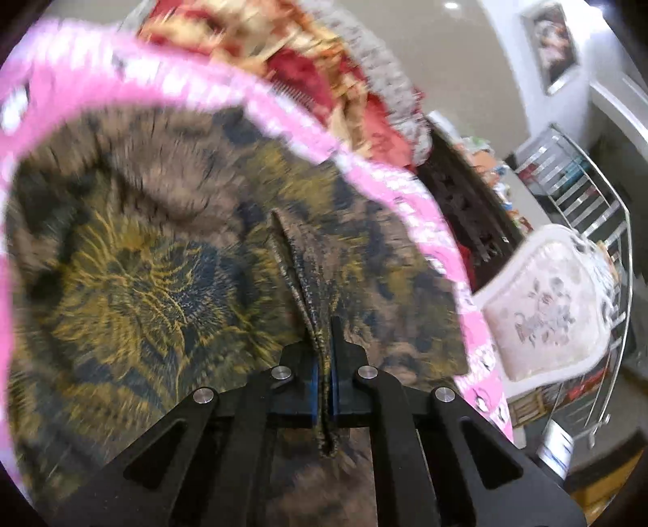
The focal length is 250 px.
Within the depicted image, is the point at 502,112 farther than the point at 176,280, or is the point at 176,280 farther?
the point at 502,112

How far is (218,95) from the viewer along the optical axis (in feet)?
0.60

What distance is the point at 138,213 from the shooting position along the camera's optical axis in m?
0.12

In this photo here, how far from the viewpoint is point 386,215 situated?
31.0cm

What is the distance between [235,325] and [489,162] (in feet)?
5.78

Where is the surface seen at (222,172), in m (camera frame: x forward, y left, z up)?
(0.158, 0.069, 0.065)

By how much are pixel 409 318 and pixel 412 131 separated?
1008mm

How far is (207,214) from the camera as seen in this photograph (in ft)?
0.49

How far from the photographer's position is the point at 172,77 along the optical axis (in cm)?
14.1

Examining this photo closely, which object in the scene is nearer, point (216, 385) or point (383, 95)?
point (216, 385)

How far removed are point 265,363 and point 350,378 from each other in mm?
70

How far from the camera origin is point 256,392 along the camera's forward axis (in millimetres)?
70

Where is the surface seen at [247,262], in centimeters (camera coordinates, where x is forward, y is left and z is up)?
(15.8, 4.8, 0.2)

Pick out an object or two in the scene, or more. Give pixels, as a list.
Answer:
- white padded chair [547,308]
- metal rack [587,203]

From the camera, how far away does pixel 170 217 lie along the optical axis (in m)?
0.14

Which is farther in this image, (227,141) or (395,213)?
(395,213)

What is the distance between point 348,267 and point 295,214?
0.07 m

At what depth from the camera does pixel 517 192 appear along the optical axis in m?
1.55
